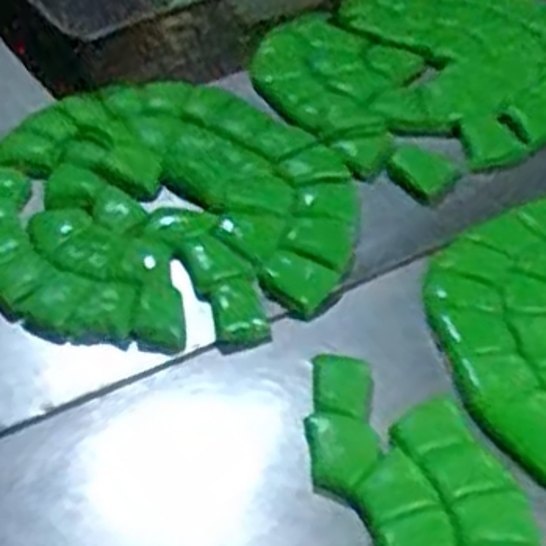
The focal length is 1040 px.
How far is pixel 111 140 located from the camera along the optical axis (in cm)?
90.9

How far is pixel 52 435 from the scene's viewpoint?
737 mm

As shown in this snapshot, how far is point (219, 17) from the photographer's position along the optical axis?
1.062m

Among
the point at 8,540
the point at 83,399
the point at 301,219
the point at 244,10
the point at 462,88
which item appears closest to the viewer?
the point at 8,540

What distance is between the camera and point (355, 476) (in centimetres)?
68.9

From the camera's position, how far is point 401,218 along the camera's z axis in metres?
0.892

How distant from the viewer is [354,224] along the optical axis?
34.49 inches

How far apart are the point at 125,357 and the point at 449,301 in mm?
249

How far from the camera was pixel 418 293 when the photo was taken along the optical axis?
81.4 centimetres

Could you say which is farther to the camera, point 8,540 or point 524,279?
point 524,279

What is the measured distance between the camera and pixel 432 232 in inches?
34.79

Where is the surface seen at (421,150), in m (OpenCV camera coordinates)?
(0.131, -0.108, 0.933)

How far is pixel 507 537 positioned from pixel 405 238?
0.954 ft

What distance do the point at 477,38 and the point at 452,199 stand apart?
0.200m

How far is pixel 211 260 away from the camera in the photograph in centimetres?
84.3

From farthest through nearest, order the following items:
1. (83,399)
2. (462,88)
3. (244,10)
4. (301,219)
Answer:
(244,10) > (462,88) > (301,219) > (83,399)

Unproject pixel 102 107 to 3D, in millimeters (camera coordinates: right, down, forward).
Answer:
(-154, -150, 931)

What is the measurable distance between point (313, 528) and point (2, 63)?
623 millimetres

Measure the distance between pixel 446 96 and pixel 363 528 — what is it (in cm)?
45.0

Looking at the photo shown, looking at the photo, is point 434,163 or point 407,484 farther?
point 434,163

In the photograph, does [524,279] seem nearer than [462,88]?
Yes

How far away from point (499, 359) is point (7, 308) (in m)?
0.377

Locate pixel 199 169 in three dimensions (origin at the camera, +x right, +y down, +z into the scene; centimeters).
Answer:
(-6.3, -8.9, 89.1)
